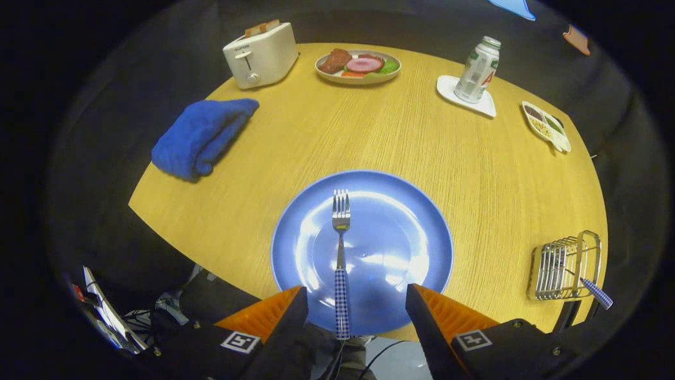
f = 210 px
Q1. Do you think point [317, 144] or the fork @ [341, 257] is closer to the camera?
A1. fork @ [341, 257]

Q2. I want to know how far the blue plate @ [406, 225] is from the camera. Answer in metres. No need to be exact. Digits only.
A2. 0.23

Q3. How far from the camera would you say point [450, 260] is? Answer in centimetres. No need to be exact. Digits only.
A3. 19

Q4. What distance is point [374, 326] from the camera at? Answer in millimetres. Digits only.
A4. 170

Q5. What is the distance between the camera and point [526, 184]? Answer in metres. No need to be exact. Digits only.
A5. 0.25

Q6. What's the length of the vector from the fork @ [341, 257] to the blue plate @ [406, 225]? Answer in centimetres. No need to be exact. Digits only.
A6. 9

